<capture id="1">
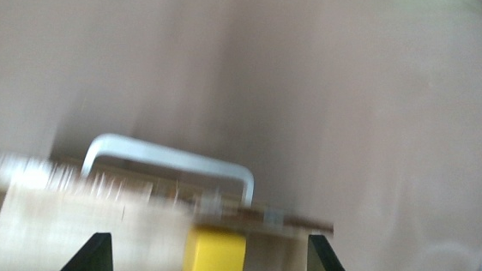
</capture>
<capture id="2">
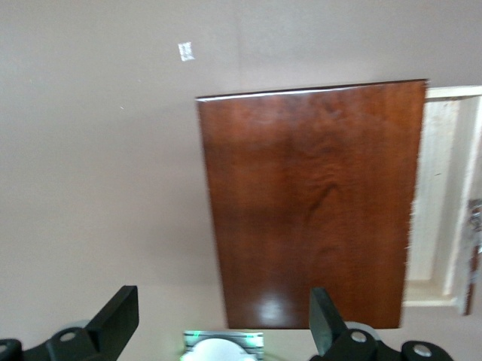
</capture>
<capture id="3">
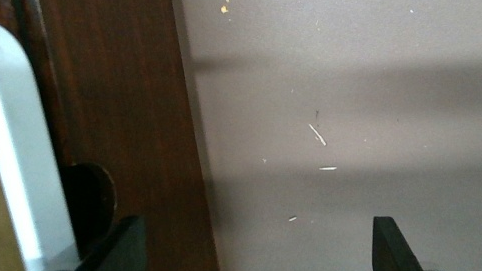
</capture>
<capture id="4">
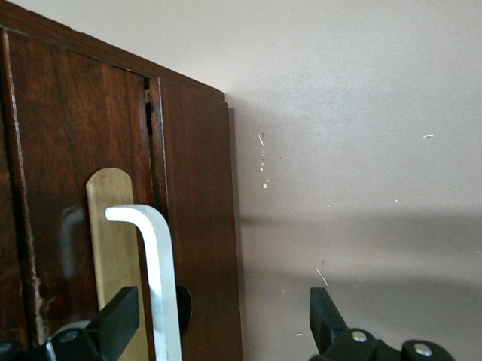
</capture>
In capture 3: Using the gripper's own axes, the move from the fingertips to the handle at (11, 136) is 68 millimeters to the left, 50 millimeters up and 50 millimeters back.
